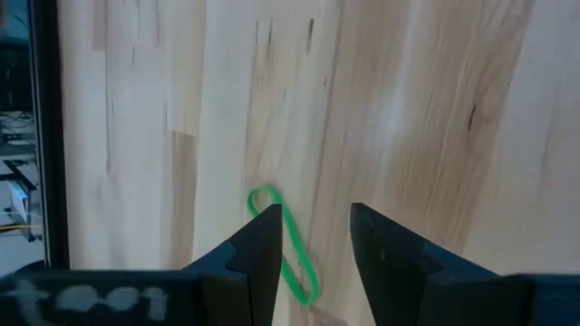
- Is point 151,223 in front of point 422,222, as seen from the camera? Write 1 for yes and 0 for no.
- 0
- Is point 358,226 in front of point 359,54, as seen from the camera? Write 1 for yes and 0 for no.
- 1
- Is point 438,213 in front of point 113,75, as seen from the camera? Write 1 for yes and 0 for no.
- 1
- What's the range from the camera to point 437,27? A rough figure will do.
- 13 cm
- Find the real distance, not the image one, between point 422,222 and point 151,223. A rough figure will do.
- 22 cm
